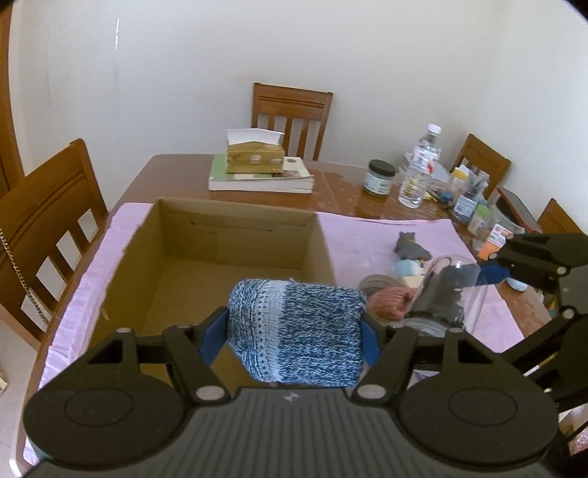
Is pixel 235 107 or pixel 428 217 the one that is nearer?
pixel 428 217

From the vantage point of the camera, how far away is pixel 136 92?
3.587 feet

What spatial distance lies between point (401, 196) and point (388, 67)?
95.1 cm

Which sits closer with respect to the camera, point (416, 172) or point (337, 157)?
point (416, 172)

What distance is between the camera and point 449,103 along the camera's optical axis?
4.087ft

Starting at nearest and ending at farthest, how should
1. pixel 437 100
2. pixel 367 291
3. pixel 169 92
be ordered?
pixel 367 291 < pixel 169 92 < pixel 437 100

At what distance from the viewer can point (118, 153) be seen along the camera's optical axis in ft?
4.242

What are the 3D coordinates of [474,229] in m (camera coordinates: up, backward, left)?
(0.048, -0.607, -0.486)

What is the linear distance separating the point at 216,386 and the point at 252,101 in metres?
1.404

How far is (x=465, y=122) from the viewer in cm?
131.7

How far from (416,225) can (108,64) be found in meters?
1.569

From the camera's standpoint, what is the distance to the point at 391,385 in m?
0.061

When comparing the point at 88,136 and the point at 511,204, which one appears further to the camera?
the point at 88,136

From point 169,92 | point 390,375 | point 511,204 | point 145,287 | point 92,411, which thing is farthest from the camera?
point 169,92

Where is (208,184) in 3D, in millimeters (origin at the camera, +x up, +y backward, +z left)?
(146, -603, 190)

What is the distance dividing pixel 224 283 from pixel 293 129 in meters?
1.139

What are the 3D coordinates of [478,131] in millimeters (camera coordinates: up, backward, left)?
(705, -1274, -1146)

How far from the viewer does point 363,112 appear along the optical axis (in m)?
1.298

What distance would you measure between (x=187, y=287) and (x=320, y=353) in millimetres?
287

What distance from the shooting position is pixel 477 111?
126.2 centimetres

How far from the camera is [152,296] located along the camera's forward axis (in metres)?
0.333

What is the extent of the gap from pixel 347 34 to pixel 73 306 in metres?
1.459

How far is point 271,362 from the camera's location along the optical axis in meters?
0.127
